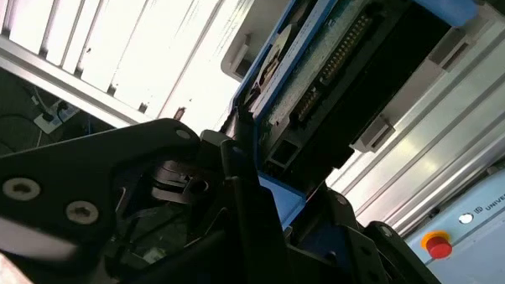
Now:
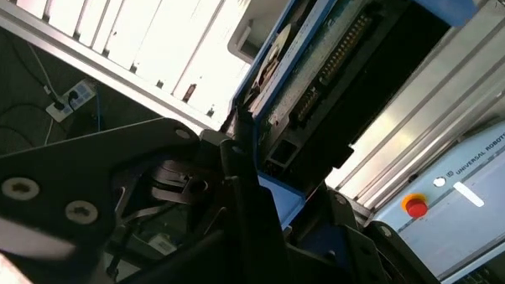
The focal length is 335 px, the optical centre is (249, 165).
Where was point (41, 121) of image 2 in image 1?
[29, 132]
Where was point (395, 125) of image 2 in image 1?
[417, 151]
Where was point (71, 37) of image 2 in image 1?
[37, 55]
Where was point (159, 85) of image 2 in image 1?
[142, 108]
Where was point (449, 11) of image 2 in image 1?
on the gripper
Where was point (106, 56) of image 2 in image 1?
[79, 77]
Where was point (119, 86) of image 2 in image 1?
[96, 111]
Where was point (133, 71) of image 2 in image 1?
[111, 93]
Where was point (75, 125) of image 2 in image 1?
[65, 137]
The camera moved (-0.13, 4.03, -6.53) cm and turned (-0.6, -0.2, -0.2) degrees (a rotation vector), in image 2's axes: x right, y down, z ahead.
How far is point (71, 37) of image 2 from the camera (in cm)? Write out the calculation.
In image 1: (37, 55)
Lens distortion: small
Corrected for the turn = (37, 55) rotated by (0.6, 0.2, 0.2) degrees = (38, 51)
Shift in x = 38 - 71 = -33 px
Pixels from centre = 38 - 249 = -211 px
Depth = (focal length * move right - pixels from centre * move ahead) / shift = (335 * (-0.13) - (-211) * (-6.53)) / (-33) = (-43.55 - 1377.83) / (-33) = -1421.38 / (-33) = 43.1 cm
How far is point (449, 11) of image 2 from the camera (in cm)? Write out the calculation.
In image 1: it moves with the camera, so can't triangulate
Estimated depth ≈ 8.9 cm
